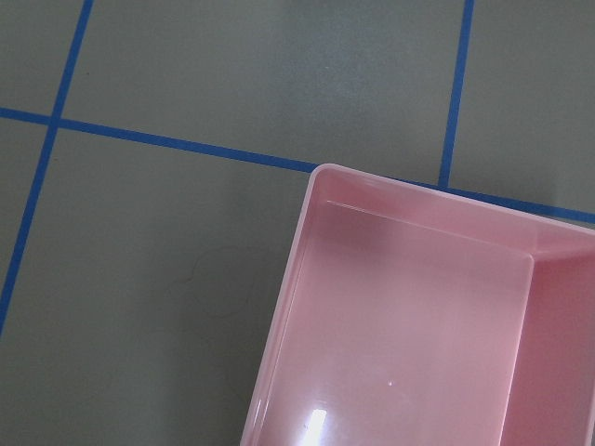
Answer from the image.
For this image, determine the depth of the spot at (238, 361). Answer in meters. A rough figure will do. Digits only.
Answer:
0.41
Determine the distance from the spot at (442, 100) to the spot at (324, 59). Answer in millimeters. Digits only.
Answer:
130
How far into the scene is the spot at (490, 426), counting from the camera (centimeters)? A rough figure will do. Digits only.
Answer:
41
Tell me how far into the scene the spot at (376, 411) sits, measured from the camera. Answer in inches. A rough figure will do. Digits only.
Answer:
16
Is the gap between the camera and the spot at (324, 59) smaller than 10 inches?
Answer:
no
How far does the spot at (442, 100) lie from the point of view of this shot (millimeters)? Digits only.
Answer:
447
